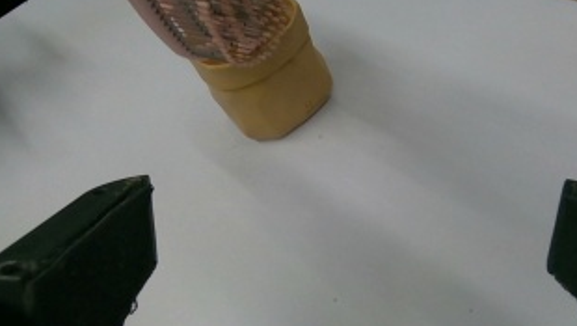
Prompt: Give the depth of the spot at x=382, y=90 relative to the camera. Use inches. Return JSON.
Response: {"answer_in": 11.5}

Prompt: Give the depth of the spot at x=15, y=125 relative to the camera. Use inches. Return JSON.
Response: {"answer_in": 15.3}

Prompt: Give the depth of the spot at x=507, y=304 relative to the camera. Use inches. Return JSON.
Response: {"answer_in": 7.8}

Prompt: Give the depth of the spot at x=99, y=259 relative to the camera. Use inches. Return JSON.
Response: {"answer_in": 2.8}

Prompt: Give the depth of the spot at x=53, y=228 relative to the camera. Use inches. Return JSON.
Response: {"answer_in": 2.8}

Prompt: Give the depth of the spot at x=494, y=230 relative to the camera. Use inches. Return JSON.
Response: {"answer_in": 8.6}

